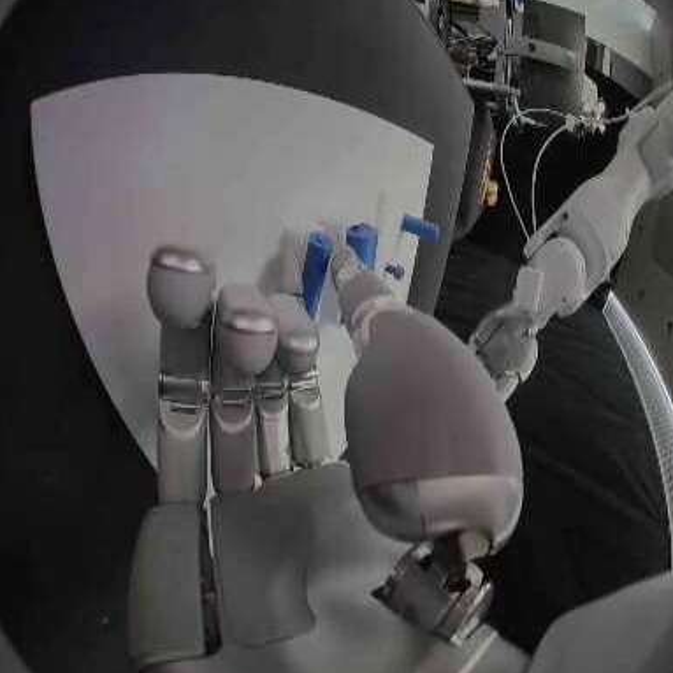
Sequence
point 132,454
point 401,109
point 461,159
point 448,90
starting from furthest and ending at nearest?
point 461,159 > point 448,90 > point 401,109 > point 132,454

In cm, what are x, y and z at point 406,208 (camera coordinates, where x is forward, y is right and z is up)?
(26.0, 8.5, 12.3)

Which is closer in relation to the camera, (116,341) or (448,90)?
(116,341)

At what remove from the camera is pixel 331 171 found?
0.469 feet

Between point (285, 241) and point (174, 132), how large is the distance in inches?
3.10

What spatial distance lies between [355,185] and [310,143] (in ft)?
0.19

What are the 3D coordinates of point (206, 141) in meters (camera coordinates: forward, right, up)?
(0.077, -0.055, 0.066)

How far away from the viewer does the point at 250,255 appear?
118mm

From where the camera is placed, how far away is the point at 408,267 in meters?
0.33

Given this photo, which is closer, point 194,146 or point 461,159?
point 194,146

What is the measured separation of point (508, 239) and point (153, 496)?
10.558 ft

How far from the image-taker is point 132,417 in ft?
0.29

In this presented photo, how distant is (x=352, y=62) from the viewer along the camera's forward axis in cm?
12.2

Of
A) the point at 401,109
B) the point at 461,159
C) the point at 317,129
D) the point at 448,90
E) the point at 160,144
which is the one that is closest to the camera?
the point at 160,144

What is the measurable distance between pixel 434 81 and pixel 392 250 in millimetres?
206

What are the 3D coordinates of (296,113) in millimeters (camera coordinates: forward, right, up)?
(106, -22, 98)

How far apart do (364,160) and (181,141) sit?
139 millimetres

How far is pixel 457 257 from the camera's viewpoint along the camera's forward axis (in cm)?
213.1

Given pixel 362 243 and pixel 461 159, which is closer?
pixel 362 243

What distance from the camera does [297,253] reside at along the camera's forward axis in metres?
0.15

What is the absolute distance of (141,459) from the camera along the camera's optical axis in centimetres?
9.7

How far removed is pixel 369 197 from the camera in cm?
18.9

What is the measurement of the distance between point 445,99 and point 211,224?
15.22 inches
